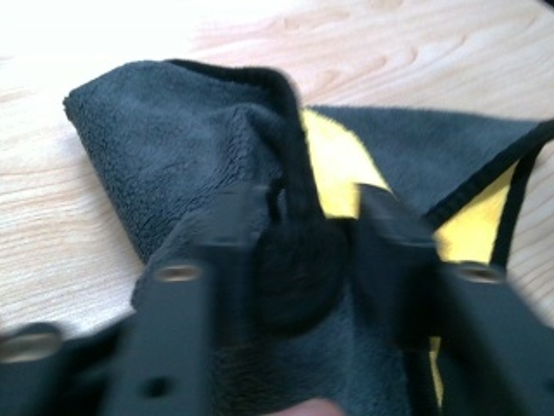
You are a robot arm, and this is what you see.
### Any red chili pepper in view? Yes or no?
no

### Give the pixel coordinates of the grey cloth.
179,141

